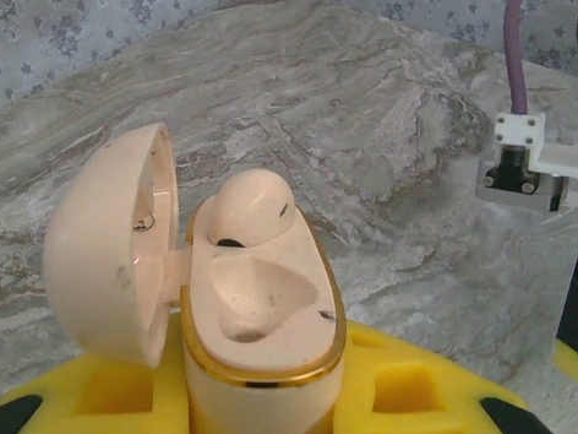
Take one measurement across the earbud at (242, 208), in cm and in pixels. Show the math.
Actual span ≈ 1.3 cm
Edge pixels: (213, 208), (294, 208)
Span in pixels = 294 - 213 = 81 px
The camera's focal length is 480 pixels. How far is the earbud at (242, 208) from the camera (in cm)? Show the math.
Distance = focal length * actual span / span in pixels = 480 * 1.3 / 81 = 7.7 cm
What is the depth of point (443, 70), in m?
0.569
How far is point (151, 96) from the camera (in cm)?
52.0
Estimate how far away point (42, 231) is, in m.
0.376
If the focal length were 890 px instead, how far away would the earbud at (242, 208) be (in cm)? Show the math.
Distance = focal length * actual span / span in pixels = 890 * 1.3 / 81 = 14.3 cm
